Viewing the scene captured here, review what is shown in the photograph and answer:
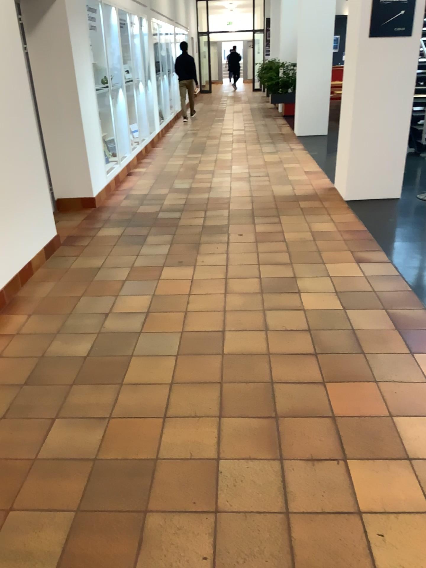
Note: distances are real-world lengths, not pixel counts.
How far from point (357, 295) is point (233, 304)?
0.84 m

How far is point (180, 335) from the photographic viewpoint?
2.81m

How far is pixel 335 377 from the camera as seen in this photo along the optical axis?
2.38 metres

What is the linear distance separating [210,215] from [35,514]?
3517 millimetres

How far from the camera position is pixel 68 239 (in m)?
4.40

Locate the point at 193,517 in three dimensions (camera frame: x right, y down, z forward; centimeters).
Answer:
(-7, 84, 166)

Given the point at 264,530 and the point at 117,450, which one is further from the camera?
the point at 117,450

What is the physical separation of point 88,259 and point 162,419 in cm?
213

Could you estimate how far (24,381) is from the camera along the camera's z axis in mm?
2439

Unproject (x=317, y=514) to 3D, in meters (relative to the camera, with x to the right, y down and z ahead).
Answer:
(0.37, 0.83, 1.66)

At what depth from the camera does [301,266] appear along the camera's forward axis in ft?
11.9

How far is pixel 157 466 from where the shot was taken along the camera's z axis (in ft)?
6.20

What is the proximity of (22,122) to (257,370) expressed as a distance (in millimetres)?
2501

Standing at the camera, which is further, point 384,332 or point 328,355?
point 384,332

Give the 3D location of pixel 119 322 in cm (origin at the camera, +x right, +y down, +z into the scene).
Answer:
(-58, 28, 297)

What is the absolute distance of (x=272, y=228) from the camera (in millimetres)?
4441

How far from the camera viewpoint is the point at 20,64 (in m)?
3.39

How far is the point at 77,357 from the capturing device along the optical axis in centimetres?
263

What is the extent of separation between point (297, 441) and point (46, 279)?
2403 mm

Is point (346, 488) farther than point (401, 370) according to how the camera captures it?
No

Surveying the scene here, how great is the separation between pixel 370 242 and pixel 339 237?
0.26 metres

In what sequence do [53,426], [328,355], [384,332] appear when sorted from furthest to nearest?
[384,332], [328,355], [53,426]

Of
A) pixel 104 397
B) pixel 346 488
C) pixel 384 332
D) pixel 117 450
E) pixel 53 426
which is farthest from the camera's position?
pixel 384 332
